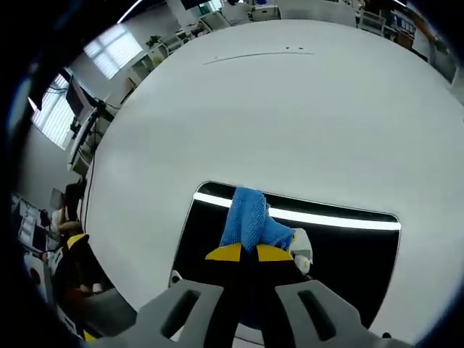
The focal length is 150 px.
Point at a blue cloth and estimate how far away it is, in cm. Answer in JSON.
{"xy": [250, 226], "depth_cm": 10.9}
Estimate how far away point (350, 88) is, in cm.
18.1
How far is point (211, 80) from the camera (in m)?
0.291
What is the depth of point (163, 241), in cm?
16.7
